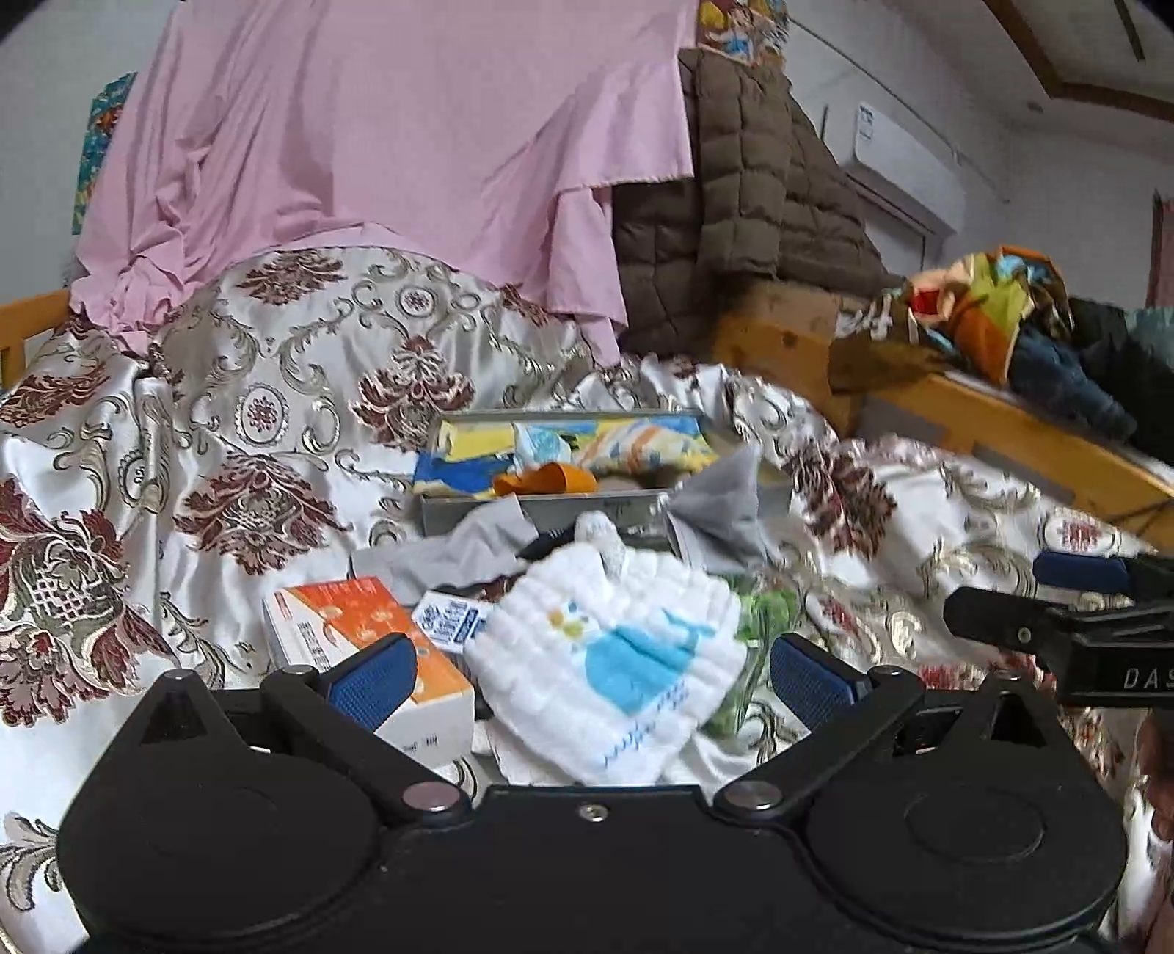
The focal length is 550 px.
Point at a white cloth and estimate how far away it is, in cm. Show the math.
Position in the image: (601, 660)
Opposite edges: (522, 579), (699, 725)
Size in pixels = √((699 - 522)² + (725 - 579)²) = 229 px
Physical size ≈ 11.7 cm
Depth = focal length · physical size / size in pixels = 550 · 11.7 / 229 = 28.1 cm
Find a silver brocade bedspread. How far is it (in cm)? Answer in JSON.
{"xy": [226, 468], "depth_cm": 42.4}
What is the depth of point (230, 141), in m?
0.733
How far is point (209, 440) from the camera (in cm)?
45.9
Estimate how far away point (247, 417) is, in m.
0.513
